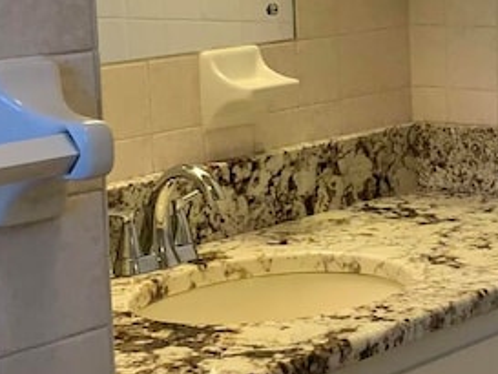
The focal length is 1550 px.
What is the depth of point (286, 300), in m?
2.20
